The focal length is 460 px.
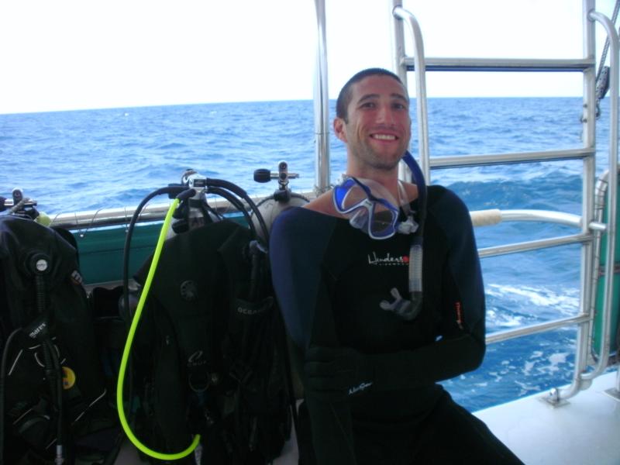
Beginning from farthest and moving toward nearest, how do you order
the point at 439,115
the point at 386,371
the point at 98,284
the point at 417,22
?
the point at 439,115 > the point at 98,284 > the point at 417,22 > the point at 386,371

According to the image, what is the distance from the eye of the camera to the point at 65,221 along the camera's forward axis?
1.53 metres

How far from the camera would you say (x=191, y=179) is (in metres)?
1.30

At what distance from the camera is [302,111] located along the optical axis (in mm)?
24484

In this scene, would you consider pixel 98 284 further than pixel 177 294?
Yes

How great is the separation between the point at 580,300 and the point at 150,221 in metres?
1.57

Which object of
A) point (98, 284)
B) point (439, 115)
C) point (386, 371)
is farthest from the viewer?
point (439, 115)

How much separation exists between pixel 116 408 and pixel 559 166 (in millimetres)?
9720

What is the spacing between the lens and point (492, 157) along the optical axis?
4.59 feet

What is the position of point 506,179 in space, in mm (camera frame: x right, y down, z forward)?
(3425, -926, 8047)

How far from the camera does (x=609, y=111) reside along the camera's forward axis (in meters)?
1.42

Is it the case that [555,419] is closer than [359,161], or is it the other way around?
[359,161]

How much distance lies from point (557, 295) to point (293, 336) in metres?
5.63

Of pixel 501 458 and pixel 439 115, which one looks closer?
pixel 501 458

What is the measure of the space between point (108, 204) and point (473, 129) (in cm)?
1317

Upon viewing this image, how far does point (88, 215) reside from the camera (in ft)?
5.08

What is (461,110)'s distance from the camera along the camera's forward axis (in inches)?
951

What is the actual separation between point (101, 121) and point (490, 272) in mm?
16496

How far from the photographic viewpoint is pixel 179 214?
1.28 meters

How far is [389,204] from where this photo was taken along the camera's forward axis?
109 cm

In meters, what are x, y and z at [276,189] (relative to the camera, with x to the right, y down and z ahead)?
(-0.11, -0.14, 1.50)

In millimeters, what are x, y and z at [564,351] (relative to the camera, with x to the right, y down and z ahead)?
(2288, 1069, 4148)

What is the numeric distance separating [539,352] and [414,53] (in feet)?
12.0
